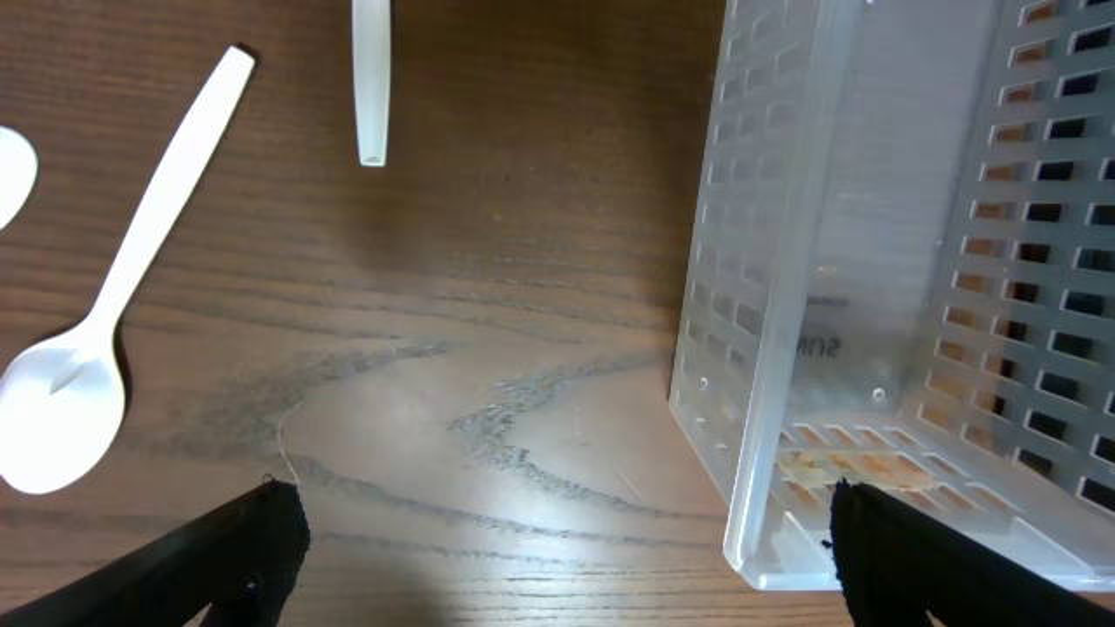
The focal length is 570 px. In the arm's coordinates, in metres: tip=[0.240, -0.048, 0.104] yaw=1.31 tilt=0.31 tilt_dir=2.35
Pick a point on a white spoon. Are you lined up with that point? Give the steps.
White spoon: at (79, 377)
Where the gripper would land: (508, 346)
Gap right in the picture: about -0.141 m
Gap up in the picture: about -0.006 m
Picture right, in the arm's axes = (cos(yaw), sin(yaw)) = (cos(1.31), sin(1.31)) = (0.258, 0.966)
Picture up, in the arm's axes = (-sin(yaw), cos(yaw)) = (-0.966, 0.258)
Move = gap right * picture right + gap up * picture up = -0.141 * (0.258, 0.966) + (-0.006) * (-0.966, 0.258) = (-0.031, -0.138) m
New position = tip + move = (0.240, -0.048) + (-0.031, -0.138) = (0.209, -0.186) m
Length of the move = sqrt((-0.031)^2 + (-0.138)^2) = 0.141 m
Lined up (within 0.02 m)? 0.141 >= 0.02, so no
